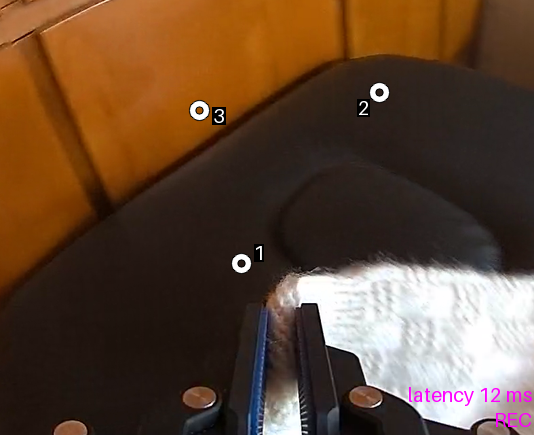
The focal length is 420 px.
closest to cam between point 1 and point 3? point 1
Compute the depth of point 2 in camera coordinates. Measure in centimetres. 40.4 cm
